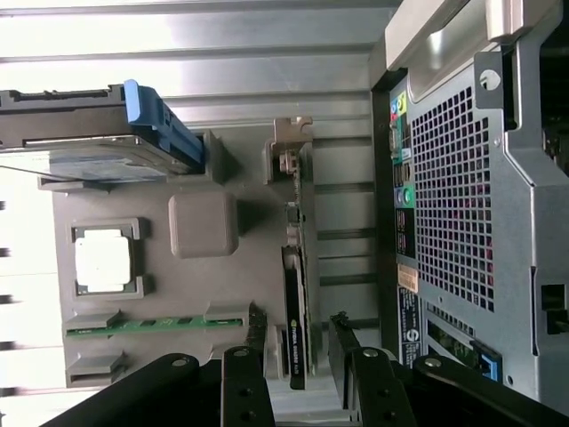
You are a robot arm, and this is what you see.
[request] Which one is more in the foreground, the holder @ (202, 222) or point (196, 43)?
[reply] holder @ (202, 222)
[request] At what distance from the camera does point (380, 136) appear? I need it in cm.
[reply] 28.3
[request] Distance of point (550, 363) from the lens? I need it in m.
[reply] 0.137
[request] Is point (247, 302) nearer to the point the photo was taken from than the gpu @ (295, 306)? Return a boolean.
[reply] False
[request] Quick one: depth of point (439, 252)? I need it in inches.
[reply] 8.4
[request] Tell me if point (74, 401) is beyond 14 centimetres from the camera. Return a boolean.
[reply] True
